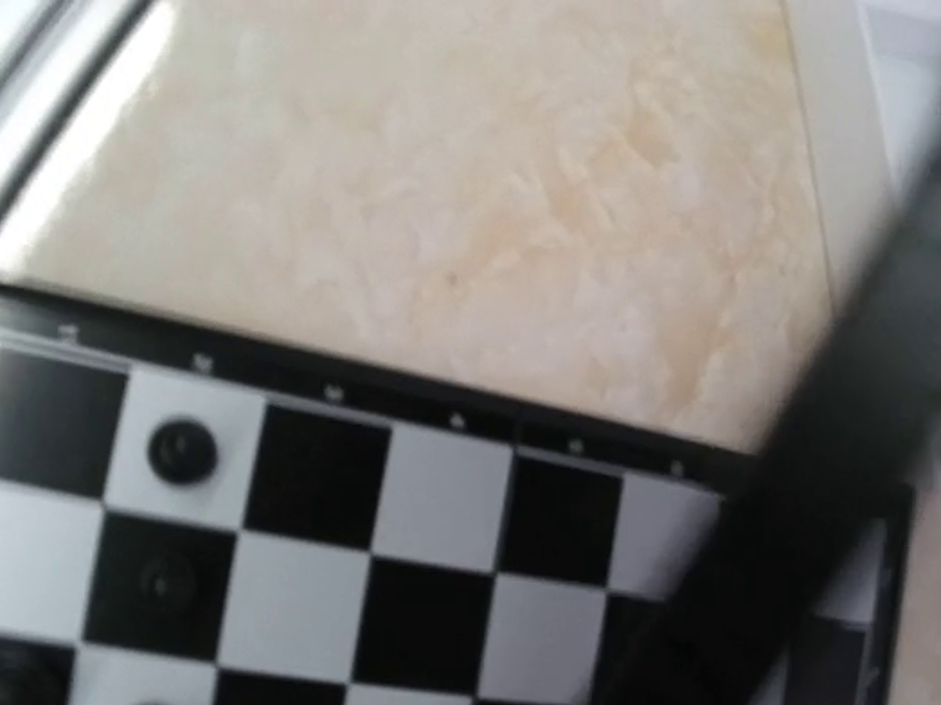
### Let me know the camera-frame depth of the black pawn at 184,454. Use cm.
20 centimetres

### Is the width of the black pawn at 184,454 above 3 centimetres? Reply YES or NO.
NO

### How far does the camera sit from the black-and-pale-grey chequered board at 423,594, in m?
0.22 metres

